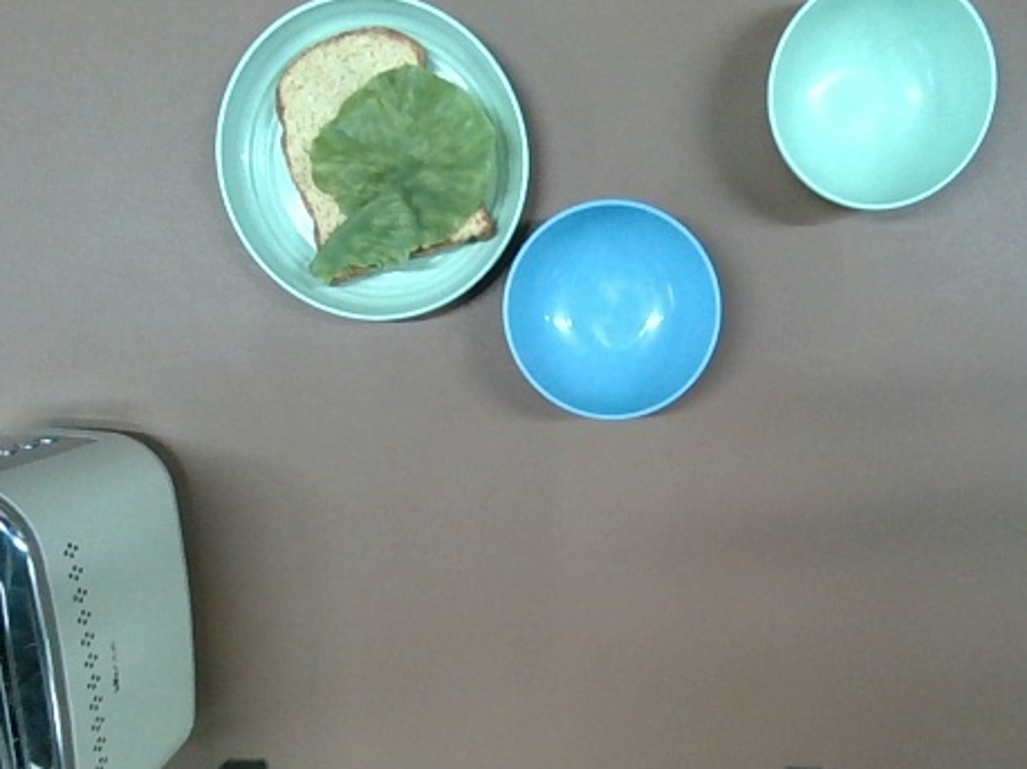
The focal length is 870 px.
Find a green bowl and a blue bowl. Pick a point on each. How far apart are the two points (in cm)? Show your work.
Green bowl: at (884, 63), depth ~ 54.5 cm
Blue bowl: at (611, 292), depth ~ 57.7 cm
Gap in the image plane ~ 22.0 cm
Depth gap = 57.7 - 54.5 = 3.2 cm
Distance = sqrt(gap in the image plane**2 + depth gap**2) = sqrt(22.0**2 + 3.2**2) = 22.2 cm
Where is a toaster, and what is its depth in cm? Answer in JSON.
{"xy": [23, 584], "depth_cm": 45.2}
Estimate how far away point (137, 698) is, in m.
0.55
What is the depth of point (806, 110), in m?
0.55
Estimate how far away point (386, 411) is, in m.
0.61
